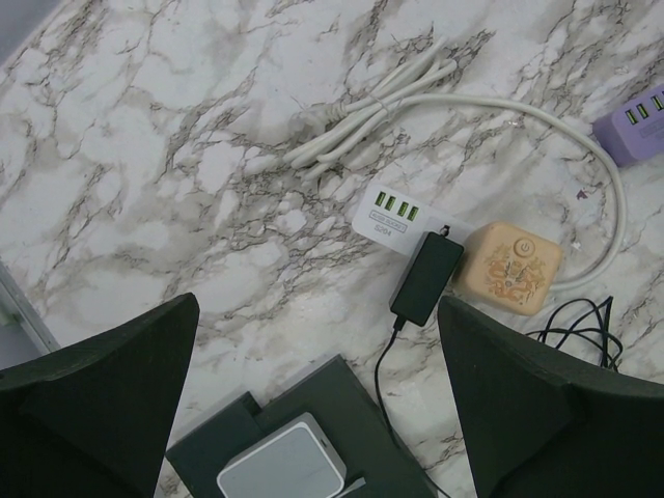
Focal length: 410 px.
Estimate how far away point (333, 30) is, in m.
0.40
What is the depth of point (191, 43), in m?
0.42
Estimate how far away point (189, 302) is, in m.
0.14
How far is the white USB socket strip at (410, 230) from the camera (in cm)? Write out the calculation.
Real size ≈ 4.7 cm
Opposite edges: (401, 252), (422, 204)
Apparent size = √((422 - 401)² + (252 - 204)²) = 52 px
Depth = focal length × real size / apparent size = 410 × 4.7 / 52 = 37.1 cm
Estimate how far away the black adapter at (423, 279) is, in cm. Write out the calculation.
Real size ≈ 3.1 cm
Opposite edges: (406, 270), (442, 290)
Apparent size = √((442 - 406)² + (290 - 270)²) = 41 px
Depth = focal length × real size / apparent size = 410 × 3.1 / 41 = 31.0 cm
